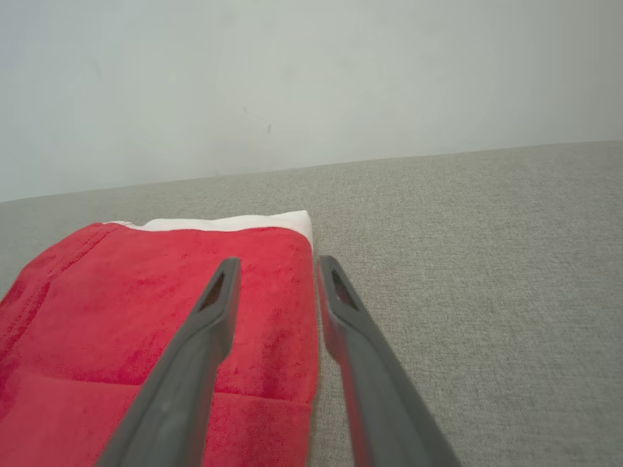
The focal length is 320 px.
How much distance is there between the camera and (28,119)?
0.587 m

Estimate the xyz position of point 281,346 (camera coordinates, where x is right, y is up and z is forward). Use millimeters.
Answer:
(-15, -58, 160)

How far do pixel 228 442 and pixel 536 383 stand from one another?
0.135 metres

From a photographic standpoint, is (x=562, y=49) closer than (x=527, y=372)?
No

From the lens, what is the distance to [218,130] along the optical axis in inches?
21.80

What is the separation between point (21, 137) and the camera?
612mm

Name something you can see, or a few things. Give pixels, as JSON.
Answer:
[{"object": "folded garment", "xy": [134, 324]}]

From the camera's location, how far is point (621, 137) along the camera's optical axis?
1.577 feet

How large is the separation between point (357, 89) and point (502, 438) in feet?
1.553

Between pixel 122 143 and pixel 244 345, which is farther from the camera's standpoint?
pixel 122 143

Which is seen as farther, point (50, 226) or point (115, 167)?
point (115, 167)

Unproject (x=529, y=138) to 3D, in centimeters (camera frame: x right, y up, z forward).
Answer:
(32.2, 14.0, 49.9)

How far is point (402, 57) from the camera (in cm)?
46.5

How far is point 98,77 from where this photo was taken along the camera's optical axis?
52.8 cm

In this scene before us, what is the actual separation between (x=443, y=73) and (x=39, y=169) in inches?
31.22

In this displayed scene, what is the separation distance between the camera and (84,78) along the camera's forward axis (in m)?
0.532

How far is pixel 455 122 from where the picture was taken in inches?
19.74

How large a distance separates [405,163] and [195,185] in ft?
0.783
